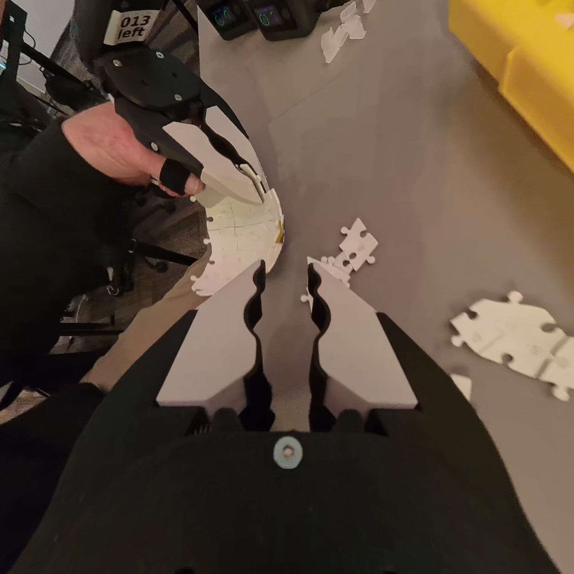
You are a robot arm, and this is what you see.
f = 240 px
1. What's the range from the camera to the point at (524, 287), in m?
Roughly 0.141m.
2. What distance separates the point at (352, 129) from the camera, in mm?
Roughly 215mm.
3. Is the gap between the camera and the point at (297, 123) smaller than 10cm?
No.
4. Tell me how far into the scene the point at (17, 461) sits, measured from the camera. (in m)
Roughly 0.215m.
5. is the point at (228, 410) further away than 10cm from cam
No.
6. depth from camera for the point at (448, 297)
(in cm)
Roughly 16.0cm.
